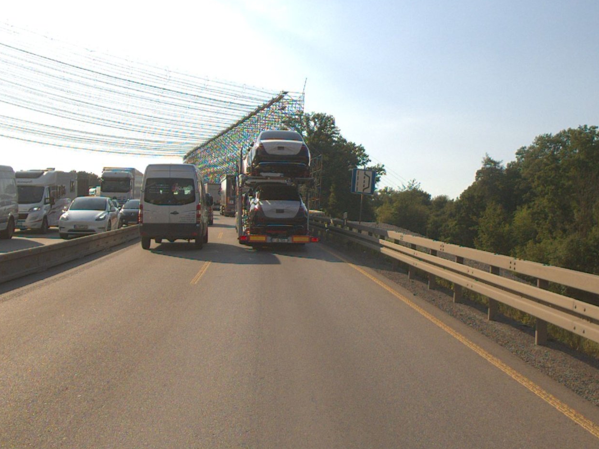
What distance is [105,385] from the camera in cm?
651

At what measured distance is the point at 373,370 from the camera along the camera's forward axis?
7.30 metres

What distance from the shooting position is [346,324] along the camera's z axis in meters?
9.94

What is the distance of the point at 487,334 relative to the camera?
9473 mm

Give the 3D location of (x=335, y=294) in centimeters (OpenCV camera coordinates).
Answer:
(61, 114, 1331)

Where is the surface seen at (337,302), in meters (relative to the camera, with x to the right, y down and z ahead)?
(0.61, 1.17, 12.27)

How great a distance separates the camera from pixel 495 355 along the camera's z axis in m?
8.18

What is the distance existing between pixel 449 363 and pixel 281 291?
20.0ft

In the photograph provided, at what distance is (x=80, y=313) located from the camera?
418 inches

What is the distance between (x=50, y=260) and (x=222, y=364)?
11.0 meters

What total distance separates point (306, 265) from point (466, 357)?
11.4m

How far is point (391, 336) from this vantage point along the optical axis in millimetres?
9231

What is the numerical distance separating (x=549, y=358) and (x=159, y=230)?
1671cm

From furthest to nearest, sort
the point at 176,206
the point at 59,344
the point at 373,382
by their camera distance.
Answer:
the point at 176,206 > the point at 59,344 > the point at 373,382

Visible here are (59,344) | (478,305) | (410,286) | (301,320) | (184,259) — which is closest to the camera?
(59,344)

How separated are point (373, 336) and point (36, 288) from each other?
694 centimetres

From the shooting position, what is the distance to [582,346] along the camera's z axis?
9400 mm

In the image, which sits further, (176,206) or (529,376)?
(176,206)

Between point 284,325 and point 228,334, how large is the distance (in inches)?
38.9

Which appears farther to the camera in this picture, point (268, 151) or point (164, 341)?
point (268, 151)

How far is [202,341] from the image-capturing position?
28.2ft

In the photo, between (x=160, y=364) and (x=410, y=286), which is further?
(x=410, y=286)

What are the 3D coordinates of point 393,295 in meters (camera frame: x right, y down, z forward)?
(1.62, 1.16, 13.46)
